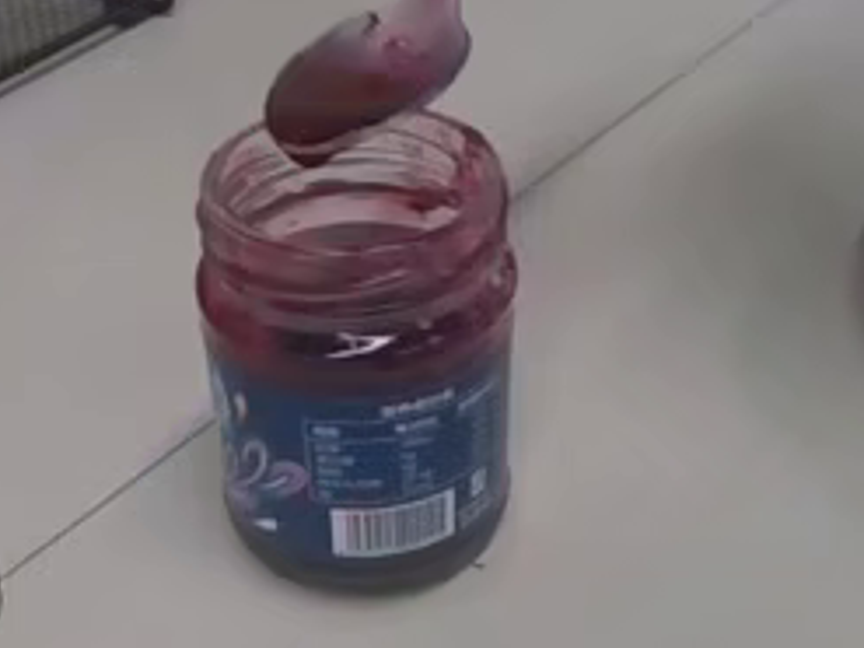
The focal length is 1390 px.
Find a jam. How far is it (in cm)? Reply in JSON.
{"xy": [362, 341], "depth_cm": 22.9}
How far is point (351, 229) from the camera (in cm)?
22.9
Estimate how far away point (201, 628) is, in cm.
26.9
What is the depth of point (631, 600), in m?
0.27
